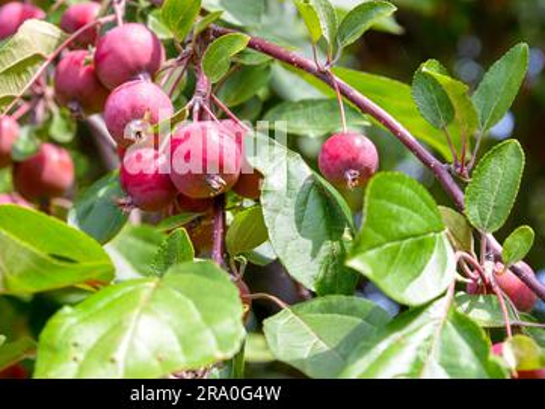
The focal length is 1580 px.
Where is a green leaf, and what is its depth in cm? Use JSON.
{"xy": [145, 326], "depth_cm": 46.5}
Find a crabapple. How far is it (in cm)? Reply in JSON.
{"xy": [248, 171], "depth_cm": 55.1}
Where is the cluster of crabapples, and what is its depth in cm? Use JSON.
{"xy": [136, 119], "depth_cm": 54.1}
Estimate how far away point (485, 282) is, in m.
0.523
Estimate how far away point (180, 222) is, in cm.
55.5
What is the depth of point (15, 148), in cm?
72.7
